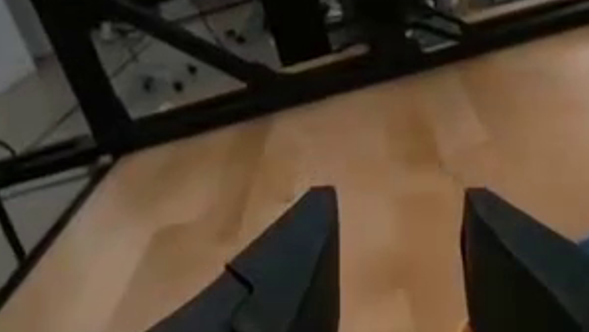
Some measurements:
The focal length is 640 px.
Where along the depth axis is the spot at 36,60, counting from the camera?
5795 millimeters

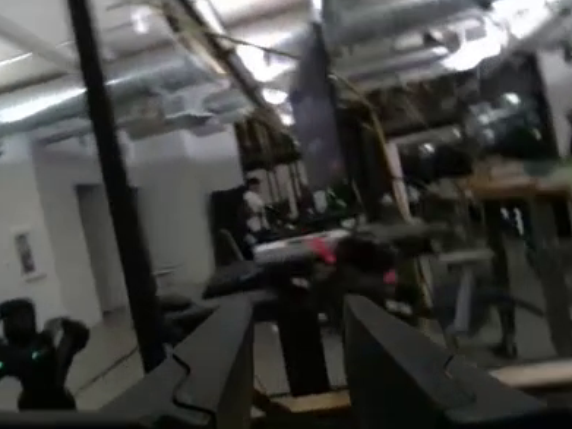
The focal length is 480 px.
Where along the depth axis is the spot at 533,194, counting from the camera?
2180 millimeters

